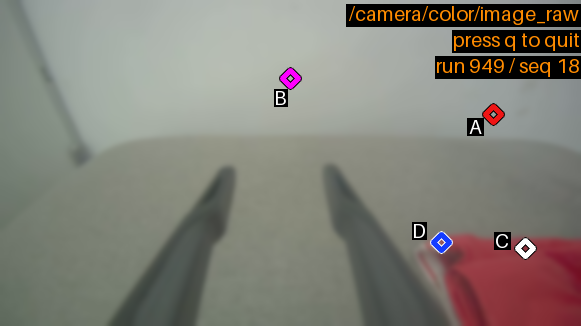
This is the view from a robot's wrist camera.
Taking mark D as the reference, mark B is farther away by 40.4 cm.
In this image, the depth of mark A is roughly 68.8 cm.
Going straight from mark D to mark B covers 51.8 cm.
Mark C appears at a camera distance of 23.1 cm.
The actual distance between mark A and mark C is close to 64.2 cm.
